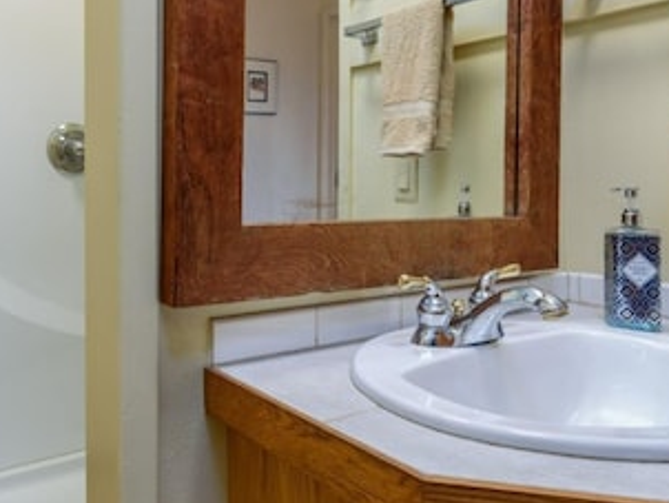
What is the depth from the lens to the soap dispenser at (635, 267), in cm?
94.5
